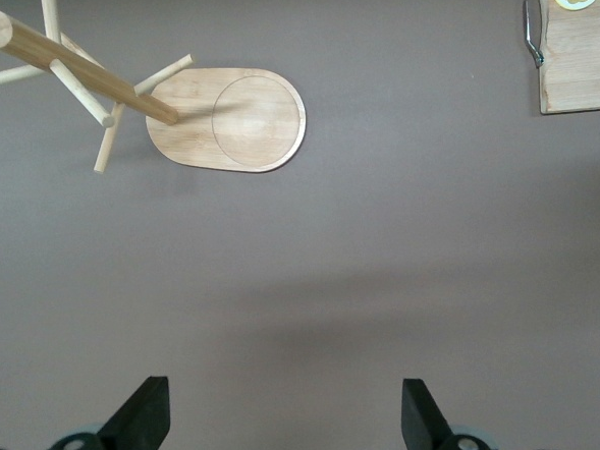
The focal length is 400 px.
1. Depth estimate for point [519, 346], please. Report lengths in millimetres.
It's about 540 mm away.
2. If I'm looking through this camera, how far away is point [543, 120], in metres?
It's roughly 0.516 m from the lens.
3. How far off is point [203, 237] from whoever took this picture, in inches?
It's roughly 22.2 in from the lens.
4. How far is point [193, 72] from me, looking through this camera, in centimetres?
That's 53.8 cm.
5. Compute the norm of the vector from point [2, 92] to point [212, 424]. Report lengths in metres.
Roughly 0.564 m in a straight line.
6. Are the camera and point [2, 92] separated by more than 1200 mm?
no
